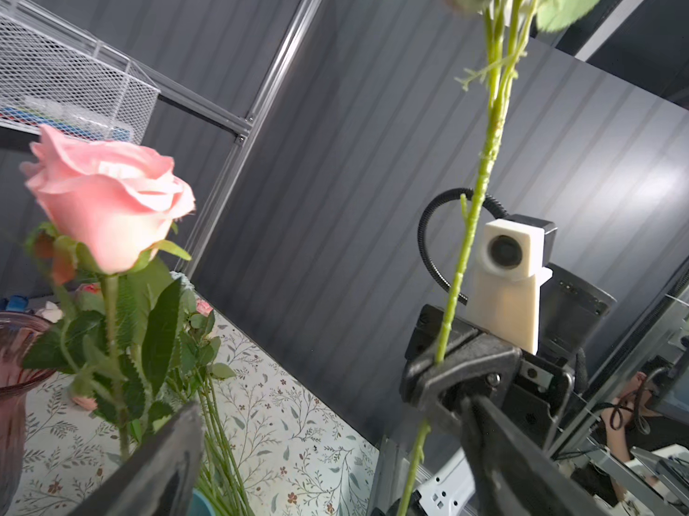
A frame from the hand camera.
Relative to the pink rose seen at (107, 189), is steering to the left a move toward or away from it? toward
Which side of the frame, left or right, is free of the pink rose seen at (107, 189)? right
